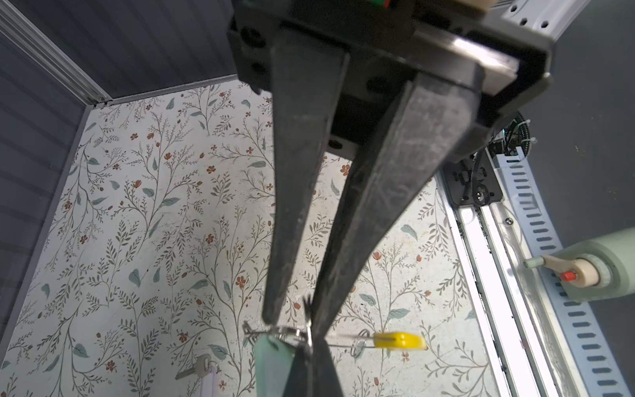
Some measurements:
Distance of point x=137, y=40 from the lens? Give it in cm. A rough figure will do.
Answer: In this image, the depth of point x=137, y=40 is roughly 56 cm.
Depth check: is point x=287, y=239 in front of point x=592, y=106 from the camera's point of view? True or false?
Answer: True
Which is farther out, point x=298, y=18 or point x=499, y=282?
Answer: Depth comparison of point x=298, y=18 and point x=499, y=282: the farther is point x=499, y=282.
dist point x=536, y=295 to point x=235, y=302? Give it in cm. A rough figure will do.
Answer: The distance separating point x=536, y=295 and point x=235, y=302 is roughly 40 cm.
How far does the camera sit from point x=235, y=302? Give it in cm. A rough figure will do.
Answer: Looking through the camera, point x=235, y=302 is about 38 cm away.
